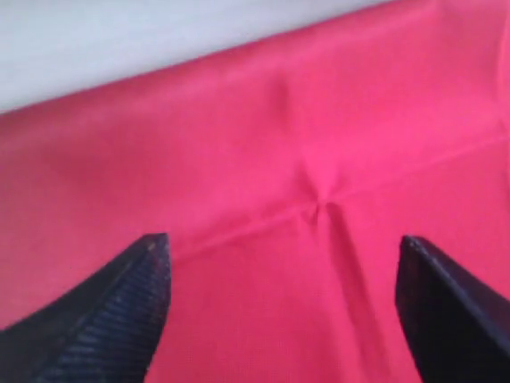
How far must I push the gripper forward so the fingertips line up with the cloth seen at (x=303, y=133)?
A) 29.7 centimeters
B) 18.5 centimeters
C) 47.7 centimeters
B
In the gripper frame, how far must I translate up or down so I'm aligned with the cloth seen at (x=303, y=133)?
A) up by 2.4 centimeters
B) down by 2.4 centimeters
B
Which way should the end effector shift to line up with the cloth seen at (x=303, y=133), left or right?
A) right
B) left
A
